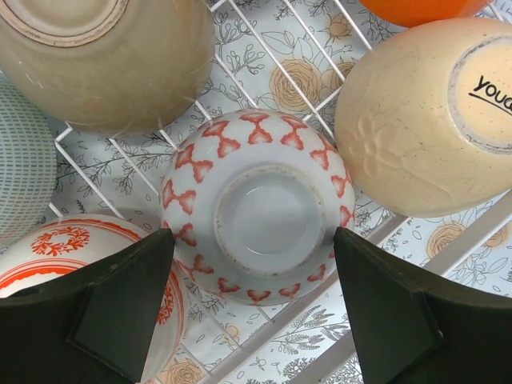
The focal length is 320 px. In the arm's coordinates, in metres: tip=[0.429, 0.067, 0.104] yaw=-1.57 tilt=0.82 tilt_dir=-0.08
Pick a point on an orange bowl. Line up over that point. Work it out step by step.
Orange bowl: at (410, 14)
Where the gripper would land: (253, 235)
Offset right in the image ~ 0.092 m
Offset up in the image ~ 0.121 m
Image right, in the arm's axes = (cos(yaw), sin(yaw)) = (cos(-1.57), sin(-1.57)) = (0.001, -1.000)
Image up, in the arm's axes = (-sin(yaw), cos(yaw)) = (1.000, 0.001)
Move = offset right * image right + offset up * image up = 0.092 * (0.001, -1.000) + 0.121 * (1.000, 0.001) = (0.121, -0.092) m
New position = tip + move = (0.429, 0.067) + (0.121, -0.092) = (0.550, -0.025) m
Distance to move = sqrt(0.121**2 + (-0.092)**2) = 0.152 m
Lined up before moving (within 0.02 m)? 0.152 >= 0.02, so no
